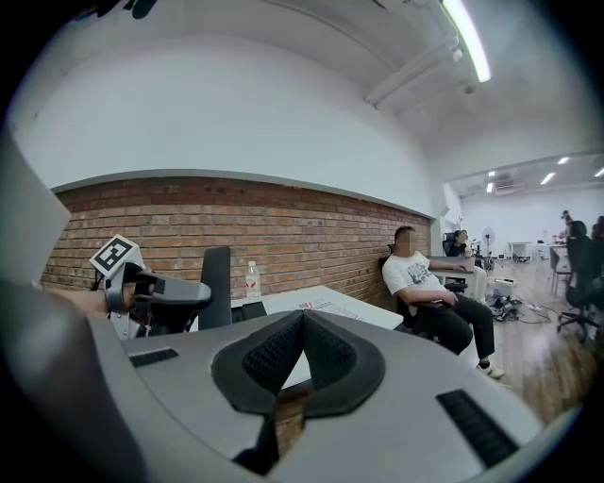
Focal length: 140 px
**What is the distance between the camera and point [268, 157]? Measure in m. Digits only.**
0.719

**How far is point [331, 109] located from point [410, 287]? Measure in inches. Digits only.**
62.7

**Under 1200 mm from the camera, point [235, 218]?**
yes

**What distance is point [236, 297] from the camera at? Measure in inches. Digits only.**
29.5

